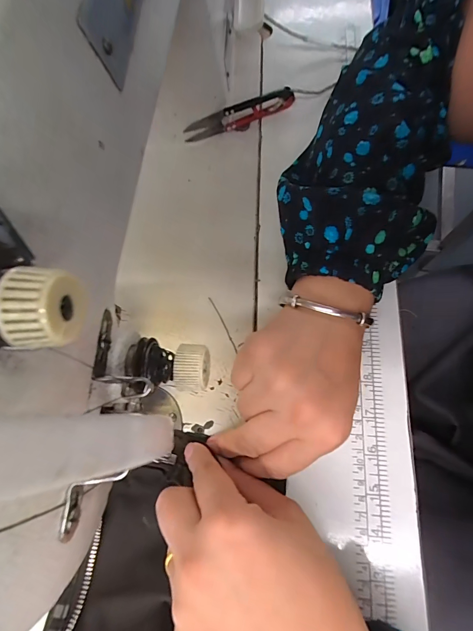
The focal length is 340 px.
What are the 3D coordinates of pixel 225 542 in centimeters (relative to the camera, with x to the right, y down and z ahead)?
(-0.5, 10.7, 16.1)

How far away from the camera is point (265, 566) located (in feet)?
0.519

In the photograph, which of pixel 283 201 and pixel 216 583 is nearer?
pixel 216 583

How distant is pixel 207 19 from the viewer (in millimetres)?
234

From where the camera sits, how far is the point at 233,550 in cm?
16.0

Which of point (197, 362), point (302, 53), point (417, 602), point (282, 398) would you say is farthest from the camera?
point (302, 53)

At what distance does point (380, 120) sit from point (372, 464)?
235mm

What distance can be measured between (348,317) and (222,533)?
0.138 meters

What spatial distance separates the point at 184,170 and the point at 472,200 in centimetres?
73.8

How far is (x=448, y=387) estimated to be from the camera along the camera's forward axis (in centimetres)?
38.9

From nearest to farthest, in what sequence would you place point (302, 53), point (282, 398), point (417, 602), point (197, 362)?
point (197, 362)
point (282, 398)
point (417, 602)
point (302, 53)

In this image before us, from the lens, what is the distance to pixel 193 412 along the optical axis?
0.864 ft

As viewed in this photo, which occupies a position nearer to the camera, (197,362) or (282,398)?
(197,362)

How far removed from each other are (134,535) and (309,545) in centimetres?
12.8

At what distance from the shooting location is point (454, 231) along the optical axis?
86.9 cm

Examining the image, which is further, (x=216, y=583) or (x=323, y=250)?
(x=323, y=250)

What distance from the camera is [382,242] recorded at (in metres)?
0.221

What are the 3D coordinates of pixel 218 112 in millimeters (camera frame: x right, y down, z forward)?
(-16, -180, 302)

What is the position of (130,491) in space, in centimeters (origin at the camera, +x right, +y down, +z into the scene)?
(-7.6, 12.7, 24.6)

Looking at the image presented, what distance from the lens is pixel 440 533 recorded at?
0.311 m

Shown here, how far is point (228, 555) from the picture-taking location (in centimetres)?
15.9

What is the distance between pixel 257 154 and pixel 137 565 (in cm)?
33.9
